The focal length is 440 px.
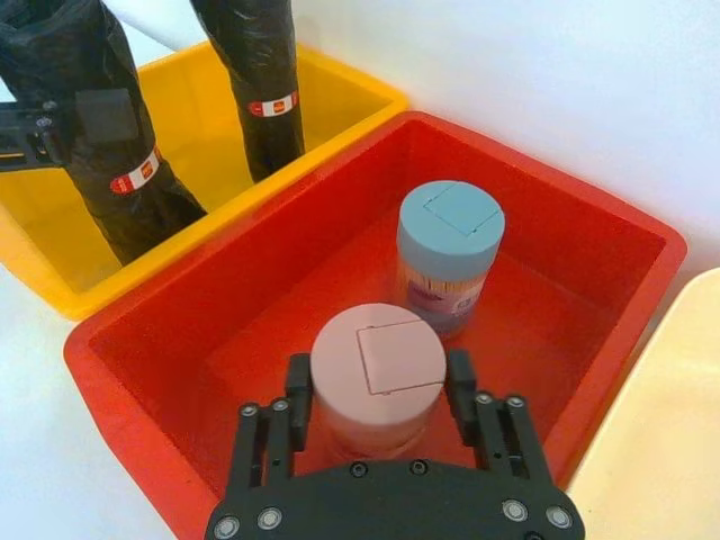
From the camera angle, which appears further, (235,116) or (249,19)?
(235,116)

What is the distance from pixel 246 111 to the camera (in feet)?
0.92

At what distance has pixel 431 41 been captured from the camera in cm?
27.4

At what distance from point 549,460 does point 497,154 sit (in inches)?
6.85

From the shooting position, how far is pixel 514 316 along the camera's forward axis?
0.26 meters

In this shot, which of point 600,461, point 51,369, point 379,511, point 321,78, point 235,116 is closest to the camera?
point 379,511

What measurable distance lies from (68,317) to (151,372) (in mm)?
47

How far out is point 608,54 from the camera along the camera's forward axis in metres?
0.21

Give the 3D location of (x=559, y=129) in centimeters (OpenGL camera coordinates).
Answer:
(11.3, 8.0, -25.1)

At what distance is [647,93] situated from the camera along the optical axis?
0.695 ft

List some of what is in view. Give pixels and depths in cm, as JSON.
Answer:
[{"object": "blue-capped jar", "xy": [450, 231], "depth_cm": 20.0}, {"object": "red bin", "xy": [125, 360], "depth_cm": 19.7}, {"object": "pink-capped jar", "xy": [377, 360], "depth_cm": 15.0}, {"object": "bin floor", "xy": [88, 245], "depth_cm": 29.5}]

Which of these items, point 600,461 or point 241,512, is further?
point 600,461

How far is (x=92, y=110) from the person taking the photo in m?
0.17

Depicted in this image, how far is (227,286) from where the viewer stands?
229mm

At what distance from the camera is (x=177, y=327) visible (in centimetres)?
21.6

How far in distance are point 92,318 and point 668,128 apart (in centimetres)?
28.0

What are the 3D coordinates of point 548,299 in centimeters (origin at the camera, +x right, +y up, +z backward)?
(11.5, -1.8, -27.1)

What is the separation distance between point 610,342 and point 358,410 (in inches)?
4.33
